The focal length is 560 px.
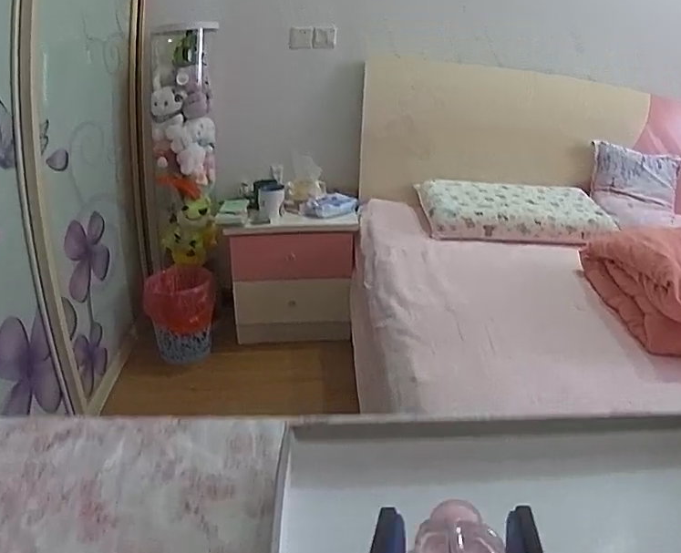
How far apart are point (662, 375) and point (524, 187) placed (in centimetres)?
115.0

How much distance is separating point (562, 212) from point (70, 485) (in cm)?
178.7

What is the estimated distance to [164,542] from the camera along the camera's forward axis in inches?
11.74

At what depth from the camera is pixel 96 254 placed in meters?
1.75

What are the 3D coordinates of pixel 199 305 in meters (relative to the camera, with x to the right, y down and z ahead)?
(-0.491, 0.086, 1.905)

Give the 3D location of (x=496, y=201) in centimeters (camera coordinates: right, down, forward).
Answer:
(52.5, -26.8, 187.4)

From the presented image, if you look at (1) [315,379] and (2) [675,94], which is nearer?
(1) [315,379]

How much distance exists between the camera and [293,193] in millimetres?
2072

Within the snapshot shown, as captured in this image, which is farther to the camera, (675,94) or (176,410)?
(675,94)

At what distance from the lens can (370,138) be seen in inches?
82.56

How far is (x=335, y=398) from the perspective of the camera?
1.73 metres

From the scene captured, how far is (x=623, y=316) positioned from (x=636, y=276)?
109 millimetres

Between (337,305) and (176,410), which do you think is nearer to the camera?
(176,410)

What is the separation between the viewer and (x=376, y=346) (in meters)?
1.30

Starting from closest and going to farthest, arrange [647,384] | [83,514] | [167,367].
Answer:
[83,514] < [647,384] < [167,367]

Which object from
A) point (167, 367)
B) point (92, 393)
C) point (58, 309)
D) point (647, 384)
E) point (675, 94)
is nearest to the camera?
point (647, 384)

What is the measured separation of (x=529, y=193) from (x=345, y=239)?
0.69m

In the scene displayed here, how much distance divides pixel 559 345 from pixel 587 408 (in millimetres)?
242

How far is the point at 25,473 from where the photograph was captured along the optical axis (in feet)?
1.16

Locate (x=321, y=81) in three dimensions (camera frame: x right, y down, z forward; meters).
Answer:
(-0.099, -0.759, 2.093)

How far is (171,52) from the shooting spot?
1884mm

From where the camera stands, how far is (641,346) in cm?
115.3

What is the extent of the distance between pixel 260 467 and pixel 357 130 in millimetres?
1937
